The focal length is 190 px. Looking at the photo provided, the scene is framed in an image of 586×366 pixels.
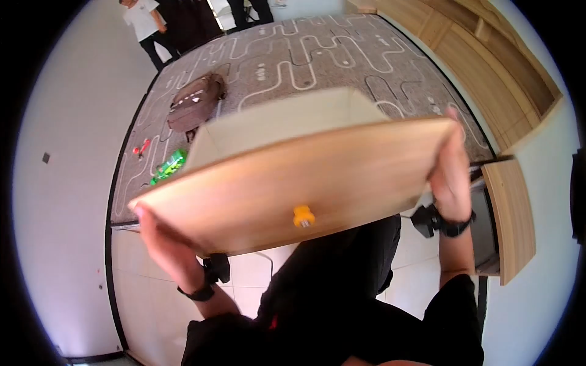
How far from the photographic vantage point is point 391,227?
1.707 feet

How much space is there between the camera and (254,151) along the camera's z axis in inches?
5.87

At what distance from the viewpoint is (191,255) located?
228mm

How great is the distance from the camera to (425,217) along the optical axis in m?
0.25

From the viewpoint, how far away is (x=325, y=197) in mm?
221

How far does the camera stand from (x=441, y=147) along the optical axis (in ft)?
0.58

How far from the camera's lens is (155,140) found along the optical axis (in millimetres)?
751
